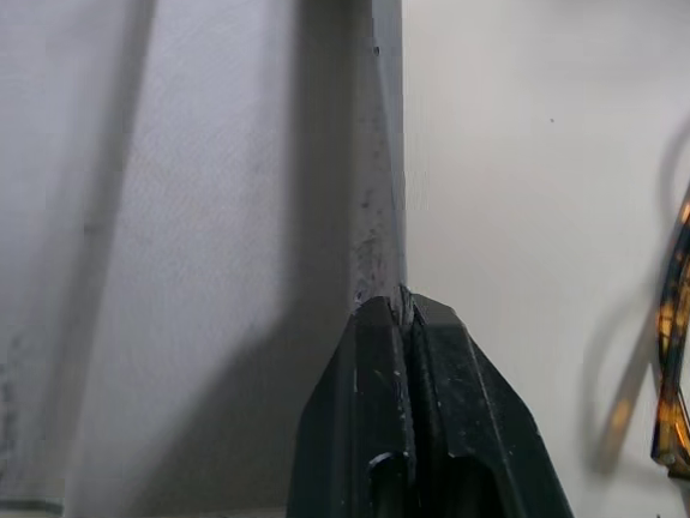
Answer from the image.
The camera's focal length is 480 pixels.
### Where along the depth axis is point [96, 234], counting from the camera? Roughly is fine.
0.11 m.

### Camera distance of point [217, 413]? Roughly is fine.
0.09 m.

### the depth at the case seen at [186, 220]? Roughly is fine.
0.11 m.

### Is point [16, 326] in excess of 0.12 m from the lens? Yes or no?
No.

